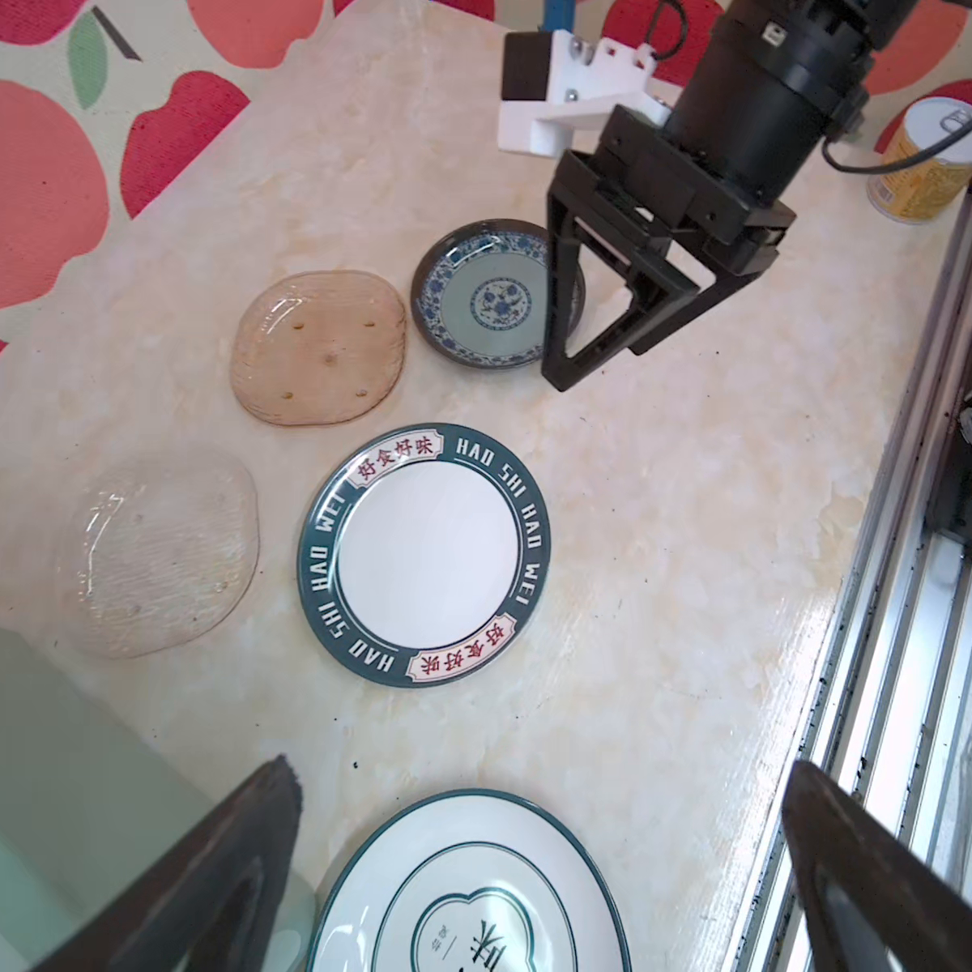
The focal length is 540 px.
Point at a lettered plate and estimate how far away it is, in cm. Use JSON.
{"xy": [471, 885], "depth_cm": 32.6}
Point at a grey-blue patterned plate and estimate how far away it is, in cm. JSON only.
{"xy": [482, 278], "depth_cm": 49.3}
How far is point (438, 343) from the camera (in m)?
0.46
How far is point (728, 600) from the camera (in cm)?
38.6
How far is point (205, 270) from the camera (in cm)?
50.9
